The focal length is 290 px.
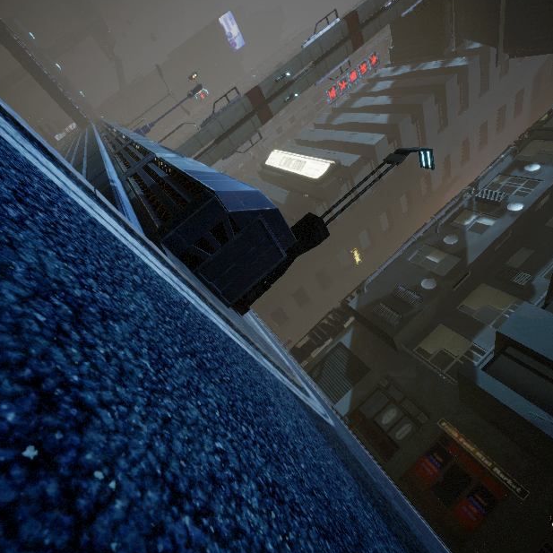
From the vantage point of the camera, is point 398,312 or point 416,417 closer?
point 416,417

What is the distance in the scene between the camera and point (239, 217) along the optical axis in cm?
511

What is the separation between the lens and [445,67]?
1099 inches

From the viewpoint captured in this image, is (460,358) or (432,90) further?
(432,90)

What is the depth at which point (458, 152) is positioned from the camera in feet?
102

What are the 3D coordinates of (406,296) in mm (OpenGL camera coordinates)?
(6090, -922, -13592)

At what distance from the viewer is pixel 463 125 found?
2968cm

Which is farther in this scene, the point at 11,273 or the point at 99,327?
the point at 99,327

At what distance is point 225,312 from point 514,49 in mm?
29050

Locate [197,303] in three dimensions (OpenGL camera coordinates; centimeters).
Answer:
(-92, -31, -331)

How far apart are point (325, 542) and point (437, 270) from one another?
15.1 m

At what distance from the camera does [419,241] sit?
15.7 metres

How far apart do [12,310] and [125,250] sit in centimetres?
165

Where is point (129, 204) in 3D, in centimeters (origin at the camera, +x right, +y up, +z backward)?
(-332, 161, -639)

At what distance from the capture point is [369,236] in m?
30.4

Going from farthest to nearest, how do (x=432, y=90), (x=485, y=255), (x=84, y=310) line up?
1. (x=432, y=90)
2. (x=485, y=255)
3. (x=84, y=310)

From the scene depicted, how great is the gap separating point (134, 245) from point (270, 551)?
2.57 meters

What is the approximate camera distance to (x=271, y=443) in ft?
5.95

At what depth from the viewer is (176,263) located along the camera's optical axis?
4.25 metres

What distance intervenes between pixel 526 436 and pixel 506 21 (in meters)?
26.3

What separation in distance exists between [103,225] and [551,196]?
20255 mm

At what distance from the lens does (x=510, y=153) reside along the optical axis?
16.7 m

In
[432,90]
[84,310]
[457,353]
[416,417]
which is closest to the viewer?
[84,310]
